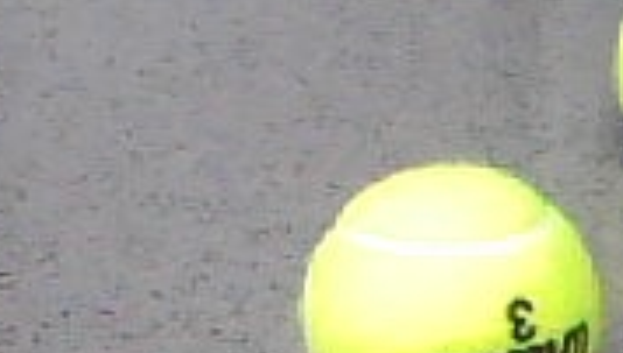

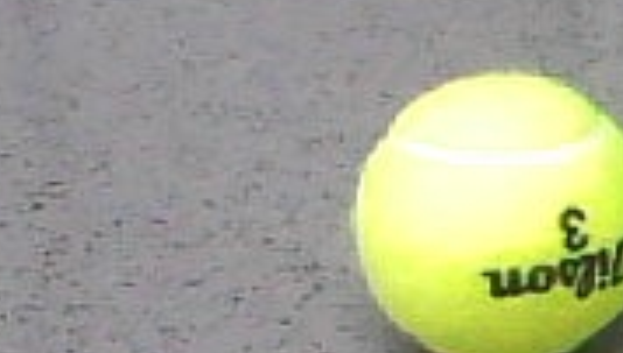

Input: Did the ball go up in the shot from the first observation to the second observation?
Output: yes
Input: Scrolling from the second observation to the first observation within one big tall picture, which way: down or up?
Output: up
